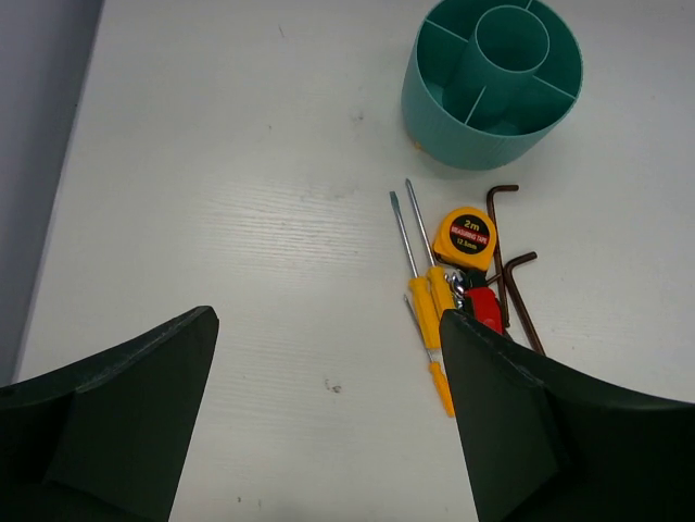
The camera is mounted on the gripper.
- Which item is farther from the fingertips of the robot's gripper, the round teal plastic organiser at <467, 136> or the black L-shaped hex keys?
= black L-shaped hex keys
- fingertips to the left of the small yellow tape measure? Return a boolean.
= true
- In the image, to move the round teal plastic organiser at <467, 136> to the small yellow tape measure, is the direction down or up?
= down
